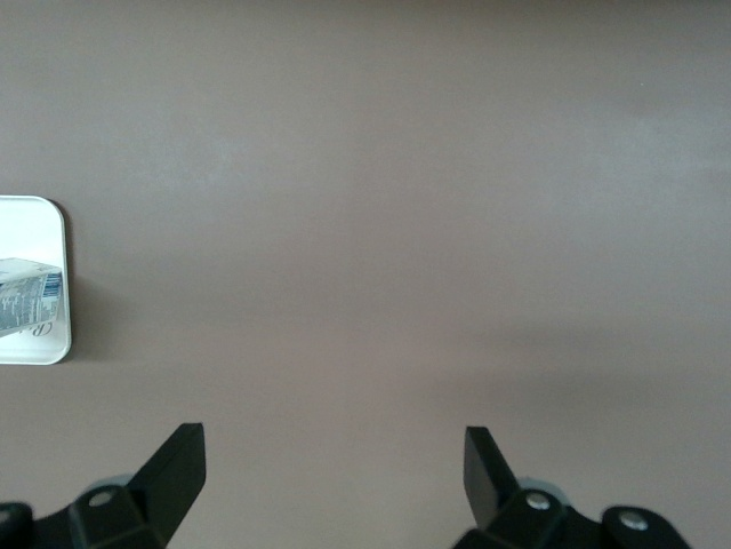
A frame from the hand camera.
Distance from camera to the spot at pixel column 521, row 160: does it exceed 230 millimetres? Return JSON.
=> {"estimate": true}
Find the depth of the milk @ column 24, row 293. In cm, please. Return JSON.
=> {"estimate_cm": 52.1}
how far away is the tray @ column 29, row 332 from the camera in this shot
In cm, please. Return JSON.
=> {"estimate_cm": 58.1}
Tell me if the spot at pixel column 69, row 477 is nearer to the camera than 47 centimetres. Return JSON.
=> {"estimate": false}
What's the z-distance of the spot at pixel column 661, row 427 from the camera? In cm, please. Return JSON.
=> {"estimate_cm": 59.5}
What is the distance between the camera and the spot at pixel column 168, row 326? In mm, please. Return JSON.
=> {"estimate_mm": 586}
